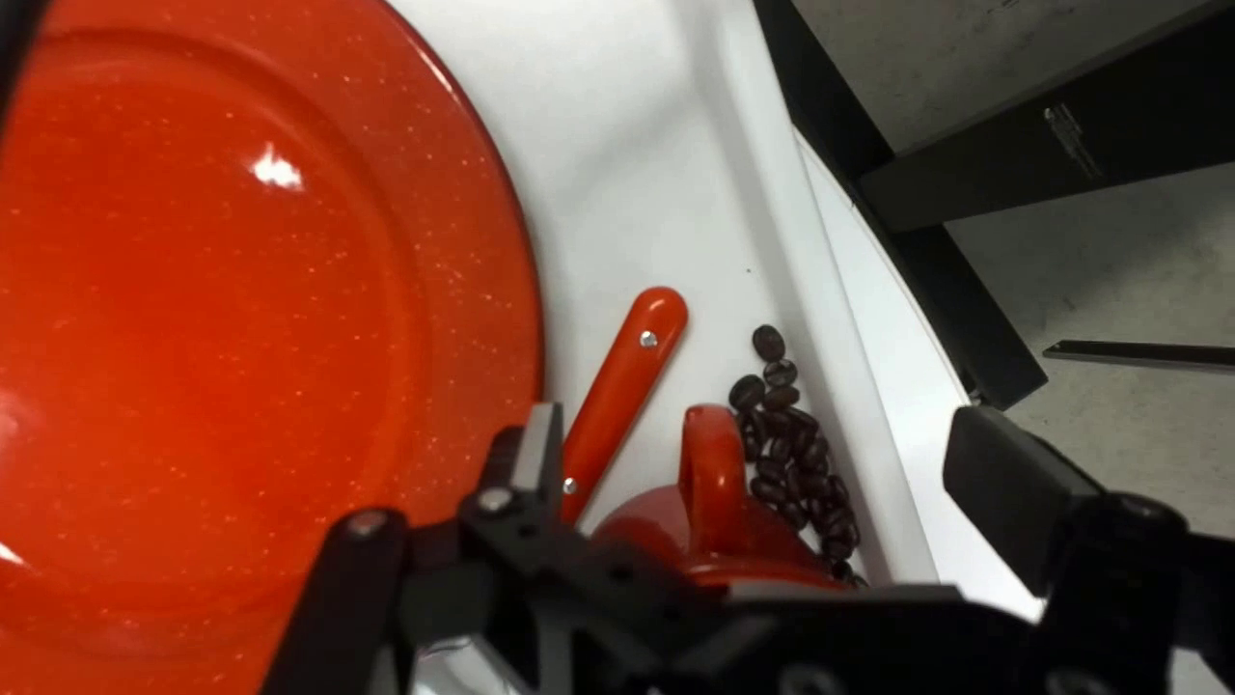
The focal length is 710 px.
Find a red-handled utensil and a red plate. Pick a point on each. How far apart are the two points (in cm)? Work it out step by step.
Red-handled utensil: pixel (622, 401), depth ≈ 21.3 cm
Red plate: pixel (242, 291), depth ≈ 21.8 cm
Gap across the image ≈ 12.1 cm
Depth gap = 21.8 − 21.3 = 0.5 cm
Straight-line distance = √(gap across the image² + depth gap²) = √(12.1² + 0.5²) = 12.1 cm
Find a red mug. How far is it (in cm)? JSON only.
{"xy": [714, 522], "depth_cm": 15.1}
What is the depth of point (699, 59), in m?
0.211
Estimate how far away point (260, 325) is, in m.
0.219
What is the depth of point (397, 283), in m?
0.216
